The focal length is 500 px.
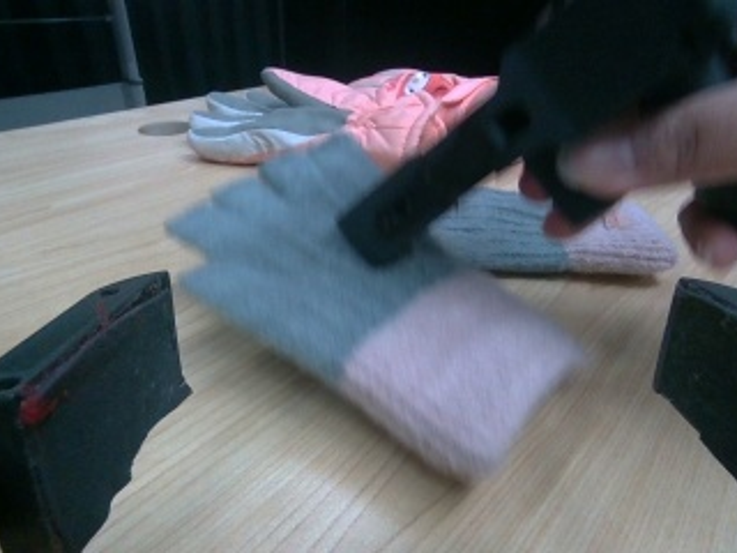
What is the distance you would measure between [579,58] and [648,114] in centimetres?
2.8

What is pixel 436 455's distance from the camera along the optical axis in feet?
0.47

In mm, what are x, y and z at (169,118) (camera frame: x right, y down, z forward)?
(-193, -153, 484)

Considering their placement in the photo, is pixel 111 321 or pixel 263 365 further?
pixel 263 365

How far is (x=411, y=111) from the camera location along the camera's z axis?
0.33m

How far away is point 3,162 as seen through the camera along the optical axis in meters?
0.37

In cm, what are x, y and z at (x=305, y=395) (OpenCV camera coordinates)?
(-2.3, 4.3, 18.0)

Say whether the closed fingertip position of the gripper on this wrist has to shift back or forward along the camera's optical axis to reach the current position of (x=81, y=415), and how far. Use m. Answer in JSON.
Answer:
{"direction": "back", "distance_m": 0.045}

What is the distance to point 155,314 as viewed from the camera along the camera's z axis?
86 millimetres

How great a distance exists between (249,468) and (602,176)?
133 millimetres

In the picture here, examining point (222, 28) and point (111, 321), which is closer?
point (111, 321)

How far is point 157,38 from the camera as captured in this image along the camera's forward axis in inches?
61.21

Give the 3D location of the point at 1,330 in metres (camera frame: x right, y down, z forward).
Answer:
(-0.152, 0.022, 0.206)

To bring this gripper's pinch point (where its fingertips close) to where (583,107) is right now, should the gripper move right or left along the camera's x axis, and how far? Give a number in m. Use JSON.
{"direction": "right", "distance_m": 0.043}

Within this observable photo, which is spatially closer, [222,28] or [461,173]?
[461,173]

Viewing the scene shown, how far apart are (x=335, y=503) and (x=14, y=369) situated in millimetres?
103

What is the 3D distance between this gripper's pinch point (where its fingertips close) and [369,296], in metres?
0.06

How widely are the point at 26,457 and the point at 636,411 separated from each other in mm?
183

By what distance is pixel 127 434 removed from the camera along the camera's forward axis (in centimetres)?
8.0

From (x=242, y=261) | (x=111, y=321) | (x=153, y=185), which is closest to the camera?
(x=111, y=321)

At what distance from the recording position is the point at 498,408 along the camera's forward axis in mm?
147

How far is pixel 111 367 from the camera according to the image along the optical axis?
0.07 m

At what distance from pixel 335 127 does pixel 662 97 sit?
0.25 metres

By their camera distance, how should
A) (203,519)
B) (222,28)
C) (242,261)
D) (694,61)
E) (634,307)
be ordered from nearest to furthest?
(694,61), (203,519), (242,261), (634,307), (222,28)

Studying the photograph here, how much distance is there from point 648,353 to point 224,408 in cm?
16.9

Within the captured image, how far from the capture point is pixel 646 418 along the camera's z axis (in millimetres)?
175

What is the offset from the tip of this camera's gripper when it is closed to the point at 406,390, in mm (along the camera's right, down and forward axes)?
(1, 26, 35)
